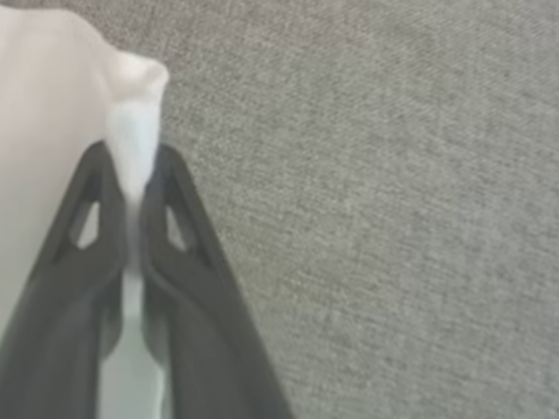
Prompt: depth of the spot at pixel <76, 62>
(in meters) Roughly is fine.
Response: 0.11 m.

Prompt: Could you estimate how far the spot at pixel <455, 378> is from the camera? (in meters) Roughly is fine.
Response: 0.14 m.

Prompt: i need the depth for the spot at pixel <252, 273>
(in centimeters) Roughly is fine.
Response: 12 cm.

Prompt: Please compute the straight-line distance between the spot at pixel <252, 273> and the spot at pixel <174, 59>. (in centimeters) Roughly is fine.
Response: 4 cm.

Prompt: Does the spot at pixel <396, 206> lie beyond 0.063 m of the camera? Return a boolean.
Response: True

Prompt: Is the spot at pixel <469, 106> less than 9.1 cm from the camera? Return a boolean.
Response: False

